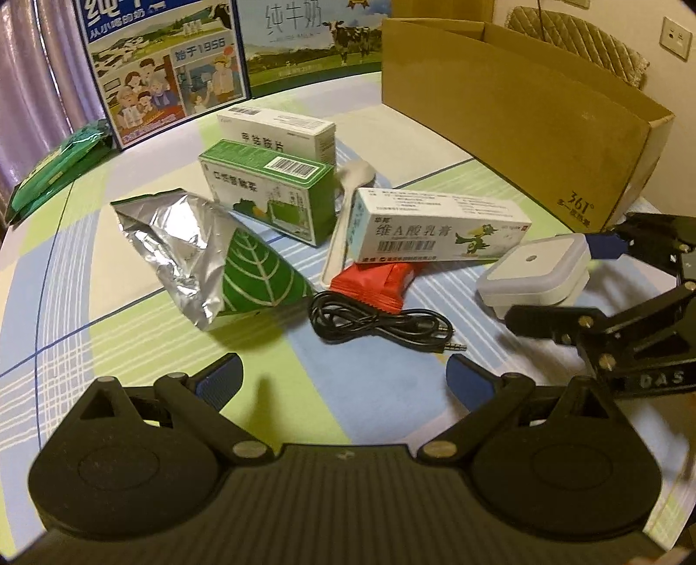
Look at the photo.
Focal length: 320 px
The spot at (506,56) is more remote from the camera than the spot at (542,327) by 2.6 inches.
The estimated depth of the spot at (127,368) from the camera is 7.0 inches.
The scene depth at the spot at (310,27) is 15.6 inches.
As far as I can tell, the spot at (610,245) is 6.2 inches from the camera.
In this image, the depth of the spot at (445,442) is roughly 2.4 inches.
Along the camera's viewing axis, the spot at (596,135) is 7.0 inches out.
The Euclidean distance from the spot at (310,27) to the spot at (506,56) measures 13.3 inches.
